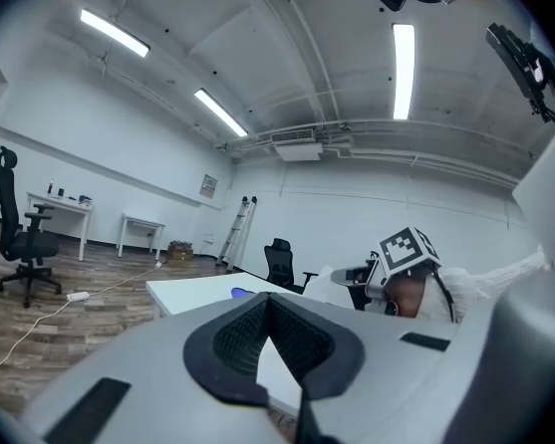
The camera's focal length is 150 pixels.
From where this photo was taken, how far away is pixel 198,219? Report lengths in m.
Roughly 3.55 meters
Tell me the distance from the viewpoint to pixel 254,189. Report lengths in m.
Roughly 3.76 meters
Does pixel 300,176 sit beyond the 8 meters mark from the camera?
No
distance camera pixel 281,176
Report lengths in m.
Roughly 3.50 meters
distance camera pixel 298,121
Report lengths in m.
Roughly 2.73 meters
Estimate the distance between the camera and pixel 151,244. Report lengths in m.
Roughly 2.60 meters
If I'm looking through this camera, how far away is pixel 353,200? Report lengths in m.
Roughly 2.67 meters
